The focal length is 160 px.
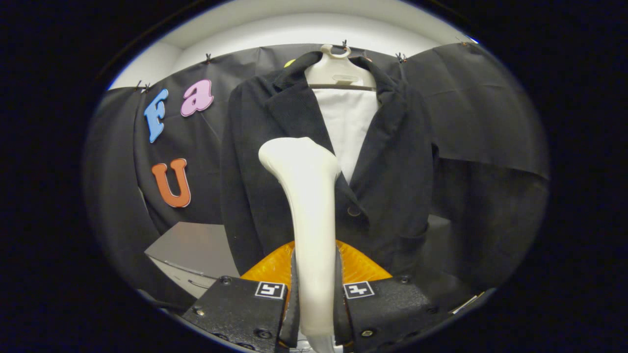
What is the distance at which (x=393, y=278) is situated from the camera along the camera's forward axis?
0.207 ft

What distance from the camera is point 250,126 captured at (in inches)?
7.86

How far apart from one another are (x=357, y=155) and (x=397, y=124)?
0.290ft

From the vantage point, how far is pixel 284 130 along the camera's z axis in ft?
0.648

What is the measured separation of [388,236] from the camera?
0.777ft

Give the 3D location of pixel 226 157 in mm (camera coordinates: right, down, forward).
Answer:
(-141, -39, 212)

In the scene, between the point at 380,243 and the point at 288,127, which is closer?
the point at 288,127

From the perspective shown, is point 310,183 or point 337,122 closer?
point 310,183

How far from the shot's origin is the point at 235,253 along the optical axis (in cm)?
21.3

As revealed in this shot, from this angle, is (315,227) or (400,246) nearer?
(315,227)

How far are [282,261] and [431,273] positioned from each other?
41.90 inches

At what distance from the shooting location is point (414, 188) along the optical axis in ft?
0.773

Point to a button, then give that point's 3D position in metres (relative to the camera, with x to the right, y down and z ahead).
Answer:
(353,211), at (0.050, 0.053, 0.218)

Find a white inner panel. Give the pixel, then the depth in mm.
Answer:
(347,127), 225 mm

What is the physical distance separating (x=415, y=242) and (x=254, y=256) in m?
0.300

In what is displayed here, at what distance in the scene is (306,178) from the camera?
0.412 ft

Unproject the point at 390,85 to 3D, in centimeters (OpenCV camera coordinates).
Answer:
(12.8, -19.1, 20.8)

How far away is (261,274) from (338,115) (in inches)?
9.47

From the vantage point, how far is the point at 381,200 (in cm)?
23.0
